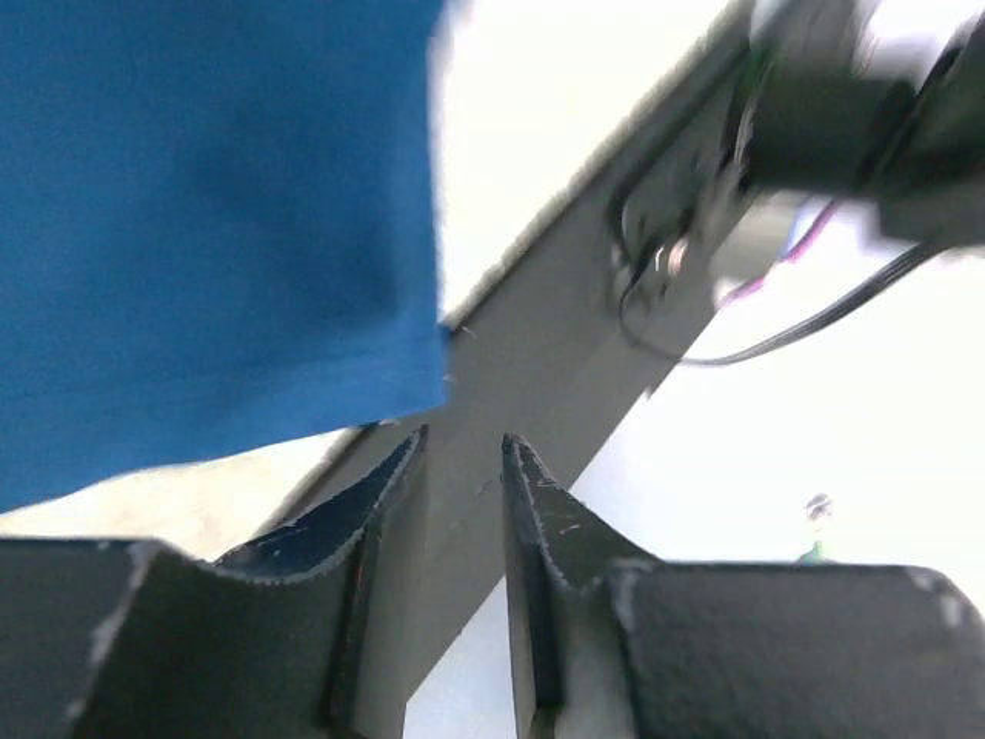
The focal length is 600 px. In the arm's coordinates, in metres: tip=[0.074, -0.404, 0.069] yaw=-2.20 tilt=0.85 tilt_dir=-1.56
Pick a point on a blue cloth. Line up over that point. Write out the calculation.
Blue cloth: at (217, 231)
Spot straight below the gripper: (348, 372)
Gap right in the picture ≈ -0.032 m
Gap up in the picture ≈ 0.049 m
Picture right, in the arm's axes = (cos(yaw), sin(yaw)) = (cos(-2.20), sin(-2.20)) = (-0.589, -0.808)
Picture up, in the arm's axes = (-sin(yaw), cos(yaw)) = (0.808, -0.589)
Move = gap right × picture right + gap up × picture up = -0.032 × (-0.589, -0.808) + 0.049 × (0.808, -0.589) = (0.058, -0.003) m
Target = tip + move = (0.074, -0.404) + (0.058, -0.003) = (0.132, -0.407) m
Distance to move = √(0.058² + (-0.003)²) = 0.058 m
Lined up before moving (within 0.02 m)? 0.058 ≥ 0.02, so no
